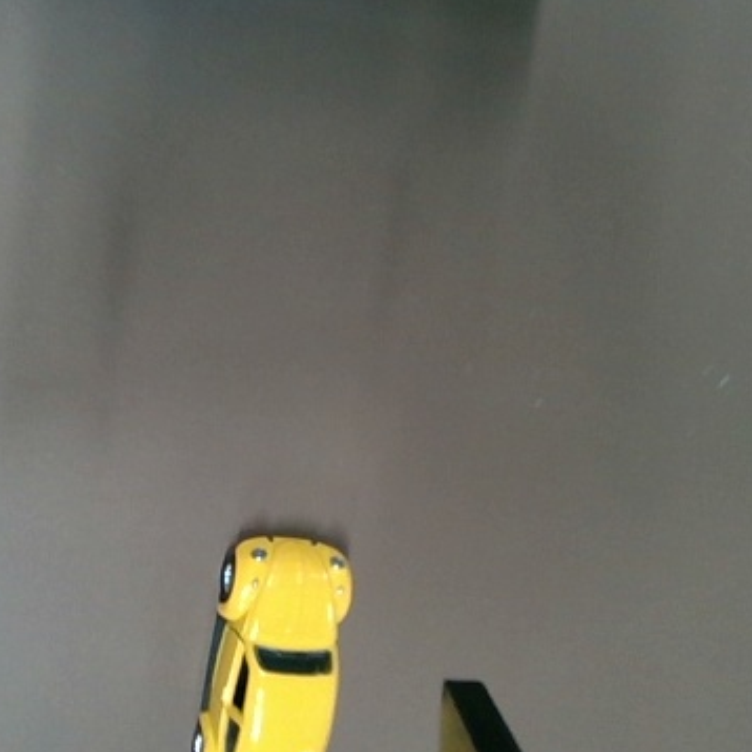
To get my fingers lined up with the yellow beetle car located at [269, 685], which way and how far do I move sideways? Right: 1.4 centimetres.
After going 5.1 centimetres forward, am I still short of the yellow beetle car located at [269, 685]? Yes.
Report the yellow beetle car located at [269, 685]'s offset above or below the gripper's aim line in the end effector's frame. Down: 5.5 centimetres.
